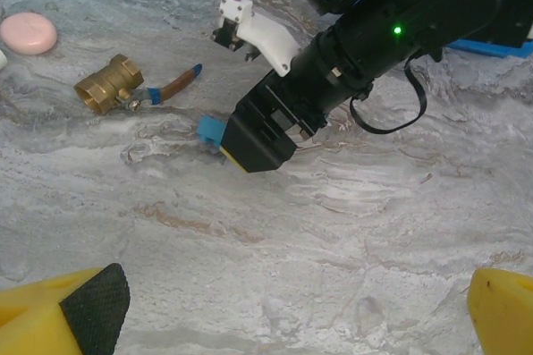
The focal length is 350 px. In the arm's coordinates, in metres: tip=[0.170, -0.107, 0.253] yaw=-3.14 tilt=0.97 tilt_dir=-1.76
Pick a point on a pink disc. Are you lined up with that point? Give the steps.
Pink disc: at (28, 32)
Where the gripper would land if lowered straight down: (219, 328)
Offset right in the image ~ -0.225 m
Offset up in the image ~ 0.268 m
Image right, in the arm's axes = (cos(yaw), sin(yaw)) = (cos(-3.14), sin(-3.14)) = (-1.000, -0.002)
Image up, in the arm's axes = (-sin(yaw), cos(yaw)) = (0.002, -1.000)
Move = offset right * image right + offset up * image up = -0.225 * (-1.000, -0.002) + 0.268 * (0.002, -1.000) = (0.226, -0.268) m
Goal = tip + move = (0.170, -0.107) + (0.226, -0.268) = (0.396, -0.375) m
Distance to move = sqrt(0.226**2 + (-0.268)**2) = 0.351 m
Lined up (within 0.02 m)? 0.351 >= 0.02, so no
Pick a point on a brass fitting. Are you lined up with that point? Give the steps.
Brass fitting: at (105, 88)
Where the gripper would land if lowered straight down: (219, 328)
Offset right in the image ~ -0.133 m
Offset up in the image ~ 0.204 m
Image right, in the arm's axes = (cos(yaw), sin(yaw)) = (cos(-3.14), sin(-3.14)) = (-1.000, -0.002)
Image up, in the arm's axes = (-sin(yaw), cos(yaw)) = (0.002, -1.000)
Move = offset right * image right + offset up * image up = -0.133 * (-1.000, -0.002) + 0.204 * (0.002, -1.000) = (0.133, -0.204) m
Goal = tip + move = (0.170, -0.107) + (0.133, -0.204) = (0.303, -0.311) m
Distance to move = sqrt(0.133**2 + (-0.204)**2) = 0.244 m
Lined up (within 0.02 m)? 0.244 >= 0.02, so no
